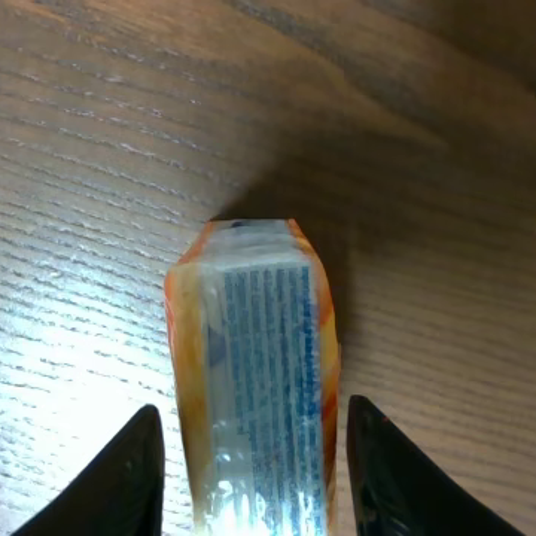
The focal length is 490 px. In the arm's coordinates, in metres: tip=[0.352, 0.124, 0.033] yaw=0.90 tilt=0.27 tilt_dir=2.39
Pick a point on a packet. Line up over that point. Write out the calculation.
Packet: pixel (250, 311)
Spot straight below the gripper: (243, 443)
Offset right in the picture ≈ 0.001 m
Offset up in the picture ≈ 0.030 m
Picture right, in the arm's axes = (cos(yaw), sin(yaw)) = (cos(0.90), sin(0.90)) = (0.622, 0.783)
Picture up, in the arm's axes = (-sin(yaw), cos(yaw)) = (-0.783, 0.622)
Move = offset right × picture right + offset up × picture up = 0.001 × (0.622, 0.783) + 0.030 × (-0.783, 0.622) = (-0.023, 0.019) m
Target = tip + move = (0.352, 0.124) + (-0.023, 0.019) = (0.329, 0.143) m
Length of the move = √((-0.023)² + 0.019²) = 0.030 m
Lined up before the move (within 0.02 m)? 0.030 ≥ 0.02, so no
